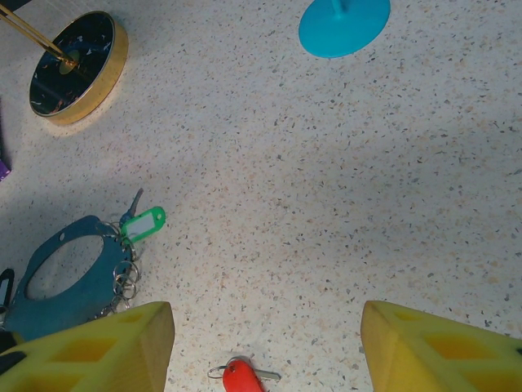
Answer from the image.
- When the green-tagged key seen at (139,228) and the red tag seen at (240,379) are slid together sideways, which edge of the green-tagged key seen at (139,228) makes contact, left or right?
- Right
- Suppose the green-tagged key seen at (139,228) and the red tag seen at (240,379) swapped spots. In the image, which side of the red tag seen at (240,379) would the green-tagged key seen at (139,228) then be on: right or left?
- Right
